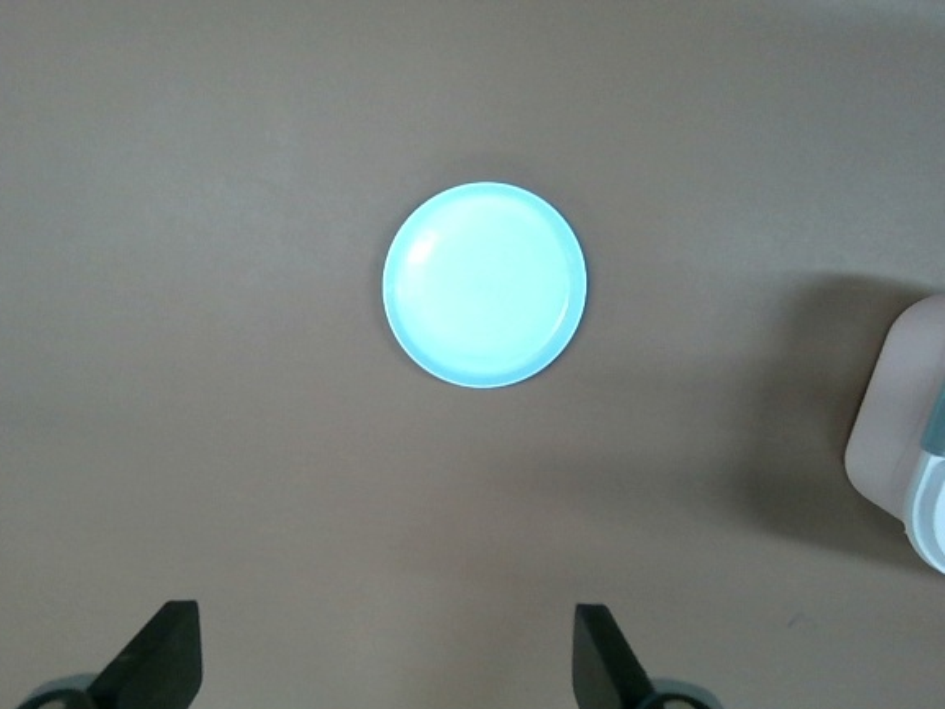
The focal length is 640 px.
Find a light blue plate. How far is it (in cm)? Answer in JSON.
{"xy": [483, 266], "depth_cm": 58.9}
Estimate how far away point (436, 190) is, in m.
0.59
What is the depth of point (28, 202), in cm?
61.6
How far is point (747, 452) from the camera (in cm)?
60.5
